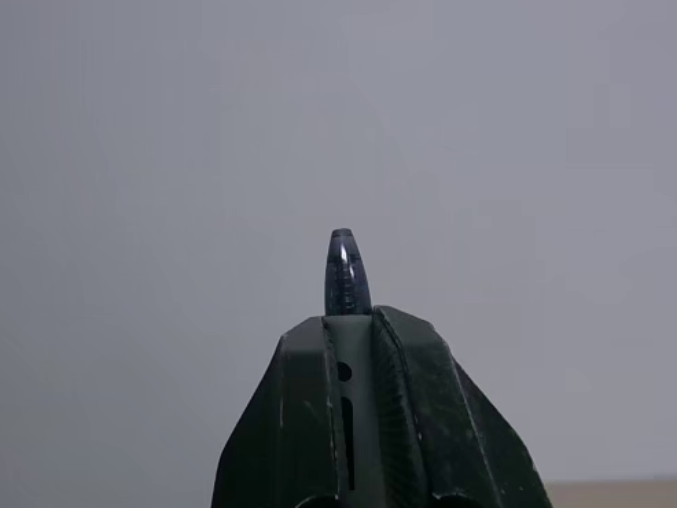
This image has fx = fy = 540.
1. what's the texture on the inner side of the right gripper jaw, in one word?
ridged
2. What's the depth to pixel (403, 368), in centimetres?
~7.3 centimetres.
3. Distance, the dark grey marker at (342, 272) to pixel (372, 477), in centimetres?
~4.0 centimetres.
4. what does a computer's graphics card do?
it handles the work of drawing images and video for the screen.
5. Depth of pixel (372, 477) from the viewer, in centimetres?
~8.2 centimetres.
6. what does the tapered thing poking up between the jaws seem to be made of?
dark see-through plastic
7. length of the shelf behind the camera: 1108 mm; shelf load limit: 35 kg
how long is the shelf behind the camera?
the shelf behind the camera is 1108 mm long.
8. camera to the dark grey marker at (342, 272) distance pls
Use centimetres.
~10.7 centimetres.
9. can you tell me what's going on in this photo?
two dark gripper jaws come up from the bottom of the view, with a dark, shiny, tapered pen-like object sticking up between them. behind them is a mostly bare grey background, with a bit of a tan surface at the lower right.
